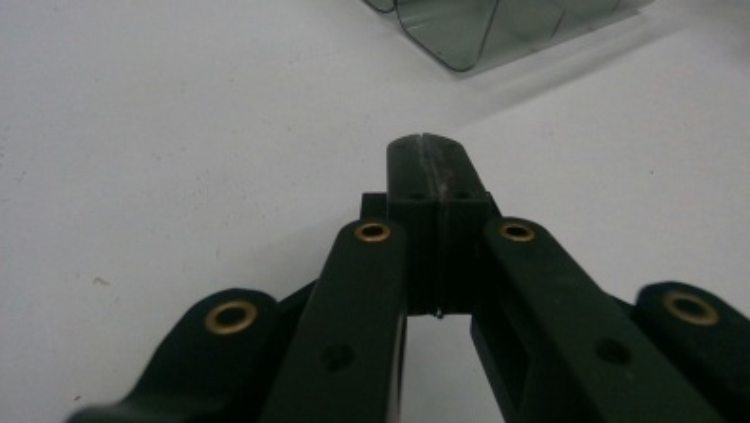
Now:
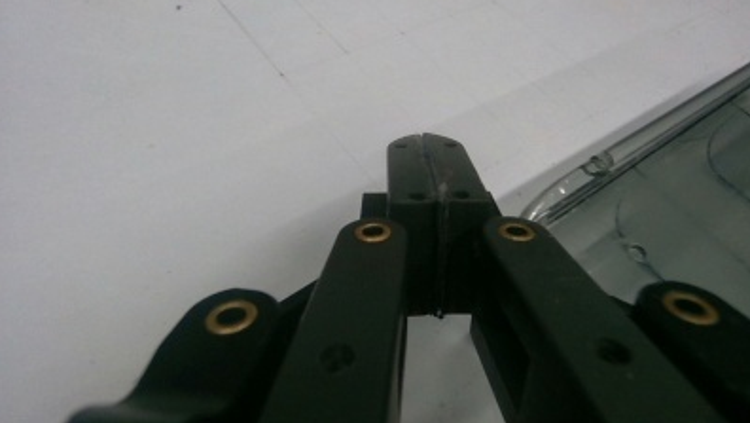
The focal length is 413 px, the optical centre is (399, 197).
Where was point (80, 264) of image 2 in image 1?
[151, 37]
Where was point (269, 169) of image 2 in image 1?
[272, 12]
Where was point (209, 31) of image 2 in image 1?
out of view
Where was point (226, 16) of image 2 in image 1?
out of view
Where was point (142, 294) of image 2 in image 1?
[189, 53]
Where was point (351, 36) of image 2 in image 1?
out of view
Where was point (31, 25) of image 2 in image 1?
out of view
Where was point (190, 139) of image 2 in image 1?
out of view
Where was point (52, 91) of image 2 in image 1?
out of view
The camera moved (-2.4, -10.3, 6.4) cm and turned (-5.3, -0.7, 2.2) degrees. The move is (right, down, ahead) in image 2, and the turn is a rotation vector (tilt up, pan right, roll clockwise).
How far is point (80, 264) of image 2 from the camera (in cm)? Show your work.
In image 1: (151, 37)
Lens distortion: small
With the camera's turn undone = (151, 37) rotated by (5.3, 0.7, -2.2) degrees = (141, 3)
Shift in y = 3 − 264 = -261 px
Pixels from centre = 3 − 197 = -194 px
Depth = (focal length × move down − pixels from centre × move ahead) / shift = (413 × (-10.3) − (-194) × 6.4) / (-261) = (-4253.9 − (-1241.6)) / (-261) = -3012.3 / (-261) = 11.5 cm
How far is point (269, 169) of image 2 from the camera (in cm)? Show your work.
In image 1: (272, 12)
Lens distortion: small
With the camera's turn undone = (272, 12) rotated by (5.3, 0.7, -2.2) degrees = (264, -30)
Shift in y = -30 − 169 = -199 px
Pixels from centre = -30 − 197 = -227 px
Depth = (focal length × move down − pixels from centre × move ahead) / shift = (413 × (-10.3) − (-227) × 6.4) / (-199) = (-4253.9 − (-1452.8)) / (-199) = -2801.1 / (-199) = 14.1 cm
